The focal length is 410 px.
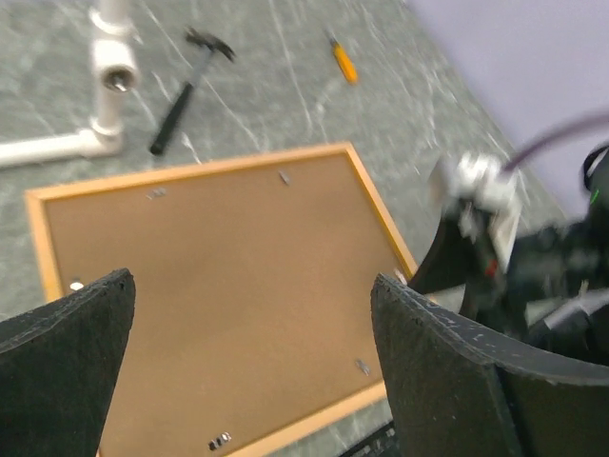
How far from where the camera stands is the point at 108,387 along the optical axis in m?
0.12

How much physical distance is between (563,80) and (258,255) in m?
0.65

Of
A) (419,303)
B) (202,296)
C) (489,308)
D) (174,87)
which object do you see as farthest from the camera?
(174,87)

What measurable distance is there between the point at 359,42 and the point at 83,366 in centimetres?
80.4

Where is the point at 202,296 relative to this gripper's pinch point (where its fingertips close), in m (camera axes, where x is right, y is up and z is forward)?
(-0.094, -0.056, 0.295)

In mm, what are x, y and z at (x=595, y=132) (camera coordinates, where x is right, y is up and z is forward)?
(498, 165, 747)

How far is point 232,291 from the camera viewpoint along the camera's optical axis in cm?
45.9

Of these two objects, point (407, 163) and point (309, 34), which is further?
point (309, 34)

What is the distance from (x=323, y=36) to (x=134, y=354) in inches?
24.83

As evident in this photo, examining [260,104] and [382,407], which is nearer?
[382,407]

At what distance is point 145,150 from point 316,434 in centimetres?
39.0

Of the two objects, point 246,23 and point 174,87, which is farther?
point 246,23

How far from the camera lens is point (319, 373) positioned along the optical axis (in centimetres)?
45.6

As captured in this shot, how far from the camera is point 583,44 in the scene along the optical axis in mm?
725

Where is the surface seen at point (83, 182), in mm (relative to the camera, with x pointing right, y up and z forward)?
(-253, 53, 448)

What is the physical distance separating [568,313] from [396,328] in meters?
0.63

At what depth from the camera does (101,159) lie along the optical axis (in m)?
0.48

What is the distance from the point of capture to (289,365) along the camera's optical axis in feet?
1.47

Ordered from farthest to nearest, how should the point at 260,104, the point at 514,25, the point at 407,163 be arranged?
the point at 514,25 → the point at 407,163 → the point at 260,104

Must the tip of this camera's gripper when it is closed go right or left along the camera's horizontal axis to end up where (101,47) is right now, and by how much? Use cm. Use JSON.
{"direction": "left", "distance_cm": 15.8}

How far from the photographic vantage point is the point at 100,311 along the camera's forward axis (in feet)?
0.37

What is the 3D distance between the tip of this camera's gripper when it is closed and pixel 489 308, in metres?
0.21

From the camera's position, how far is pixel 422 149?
71.2 centimetres

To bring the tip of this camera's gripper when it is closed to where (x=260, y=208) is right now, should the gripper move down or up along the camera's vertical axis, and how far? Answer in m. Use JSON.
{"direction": "up", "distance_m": 0.044}

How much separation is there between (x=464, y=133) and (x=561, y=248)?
513 millimetres

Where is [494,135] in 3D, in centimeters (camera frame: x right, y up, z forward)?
(35.7, 17.6, 80.9)

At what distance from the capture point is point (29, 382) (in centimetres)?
7.8
